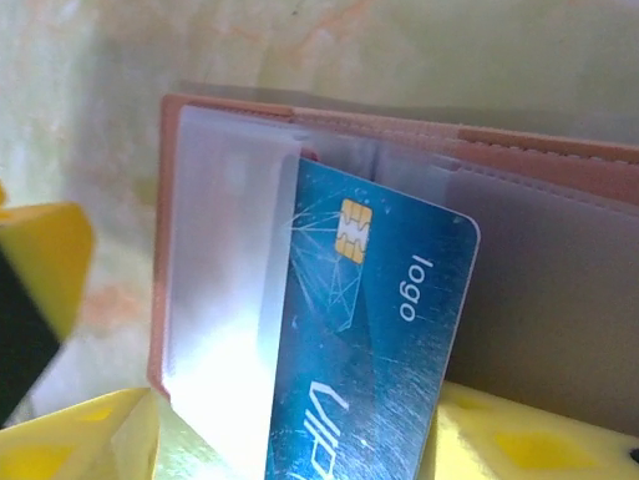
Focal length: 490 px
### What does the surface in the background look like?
It has a marbled look, pale greenish with pinkish-orange streaks.

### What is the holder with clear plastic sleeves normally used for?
It is normally used for storing and carrying cards.

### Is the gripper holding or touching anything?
The yellow fingers at the bottom are right by the card and its holder, but it isn't clear whether they are gripping either one.

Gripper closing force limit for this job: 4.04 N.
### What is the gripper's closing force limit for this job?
4.04 N

### Compute the distance between the fingertips and the blue card near <356, 340>.
Distance from the claw tips to the blue card near <356, 340> is estimated at 1.9 centimetres.

